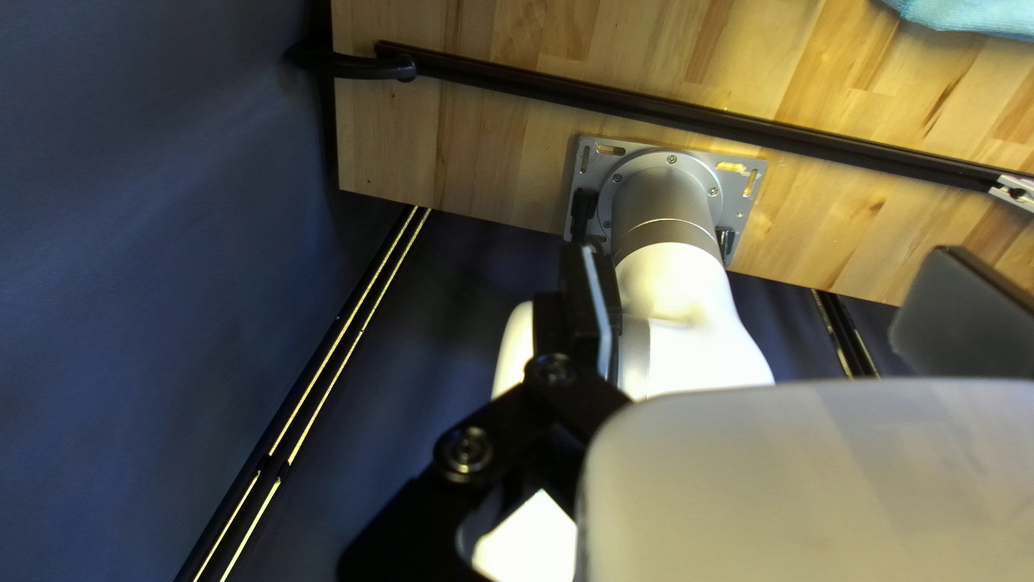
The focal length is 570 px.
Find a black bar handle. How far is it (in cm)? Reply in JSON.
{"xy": [314, 57], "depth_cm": 51.9}
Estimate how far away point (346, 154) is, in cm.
61.2
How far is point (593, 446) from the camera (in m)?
0.076
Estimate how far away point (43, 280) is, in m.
0.322
